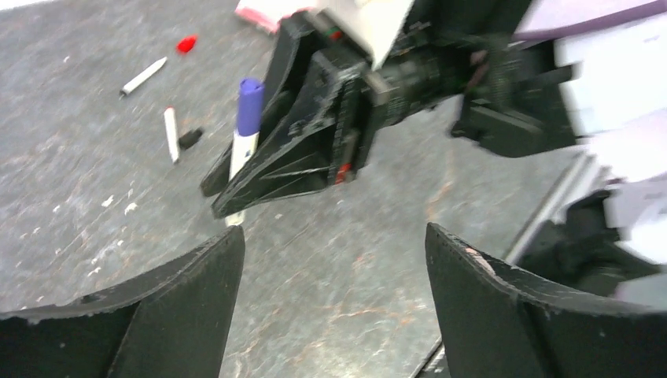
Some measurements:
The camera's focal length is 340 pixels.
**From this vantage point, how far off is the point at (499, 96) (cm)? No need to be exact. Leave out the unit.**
22

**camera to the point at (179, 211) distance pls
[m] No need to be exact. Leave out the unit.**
0.38

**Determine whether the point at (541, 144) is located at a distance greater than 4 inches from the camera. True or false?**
True

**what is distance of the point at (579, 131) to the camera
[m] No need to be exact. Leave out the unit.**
0.22

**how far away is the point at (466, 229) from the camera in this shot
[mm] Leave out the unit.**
455

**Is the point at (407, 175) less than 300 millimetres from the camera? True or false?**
False

